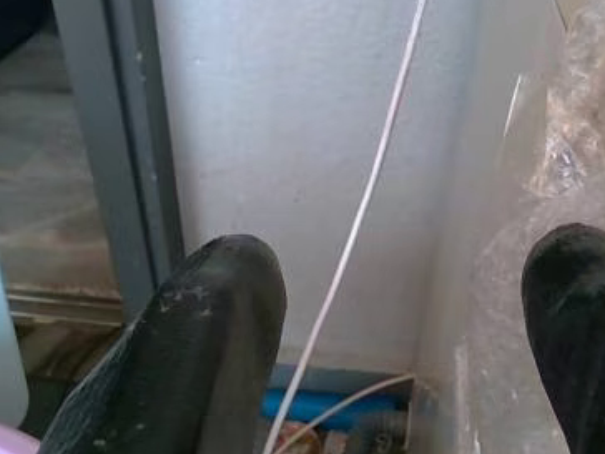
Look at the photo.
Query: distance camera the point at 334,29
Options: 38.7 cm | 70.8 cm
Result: 70.8 cm
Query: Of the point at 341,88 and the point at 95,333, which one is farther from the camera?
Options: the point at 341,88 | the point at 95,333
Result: the point at 95,333
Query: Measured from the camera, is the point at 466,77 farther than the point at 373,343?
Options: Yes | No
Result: No
